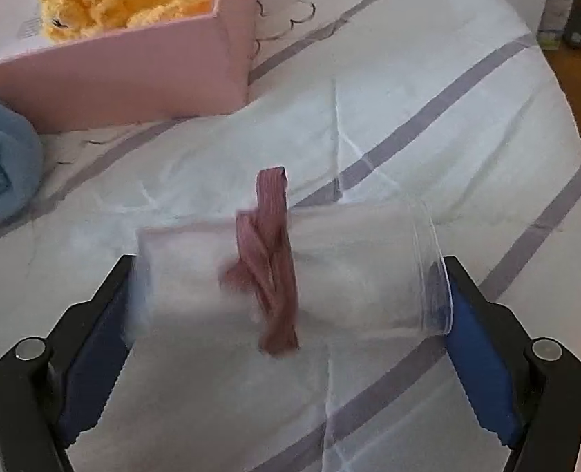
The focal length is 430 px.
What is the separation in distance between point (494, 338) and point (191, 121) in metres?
0.135

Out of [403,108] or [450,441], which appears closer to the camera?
[450,441]

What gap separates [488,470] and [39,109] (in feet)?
0.691

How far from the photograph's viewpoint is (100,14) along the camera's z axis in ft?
0.543

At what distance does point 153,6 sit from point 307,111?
0.103 m

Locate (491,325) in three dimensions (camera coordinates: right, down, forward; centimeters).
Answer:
(4.4, 2.1, 8.5)

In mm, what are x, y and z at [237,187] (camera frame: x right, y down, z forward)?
(-18, -17, 146)

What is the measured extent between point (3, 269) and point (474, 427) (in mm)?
169

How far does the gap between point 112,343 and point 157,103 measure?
0.335 ft

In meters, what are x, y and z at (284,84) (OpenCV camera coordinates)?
(-0.002, -0.062, 0.167)

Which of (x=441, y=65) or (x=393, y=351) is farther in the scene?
(x=441, y=65)

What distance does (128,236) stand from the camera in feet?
0.465

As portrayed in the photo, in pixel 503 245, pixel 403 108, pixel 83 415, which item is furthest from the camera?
pixel 403 108

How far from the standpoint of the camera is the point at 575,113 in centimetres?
99.5

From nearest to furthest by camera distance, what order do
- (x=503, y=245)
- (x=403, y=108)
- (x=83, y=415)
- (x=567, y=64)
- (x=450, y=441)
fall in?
1. (x=83, y=415)
2. (x=450, y=441)
3. (x=503, y=245)
4. (x=403, y=108)
5. (x=567, y=64)

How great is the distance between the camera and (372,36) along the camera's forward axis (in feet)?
0.574

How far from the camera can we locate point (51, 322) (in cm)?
12.9

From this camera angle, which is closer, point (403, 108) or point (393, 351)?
point (393, 351)

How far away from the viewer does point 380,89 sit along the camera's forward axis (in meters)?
0.159

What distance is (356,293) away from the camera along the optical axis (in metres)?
0.116

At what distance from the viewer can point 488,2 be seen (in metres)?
0.180

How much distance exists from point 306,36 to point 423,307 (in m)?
0.132

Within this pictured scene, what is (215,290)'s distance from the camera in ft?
0.375
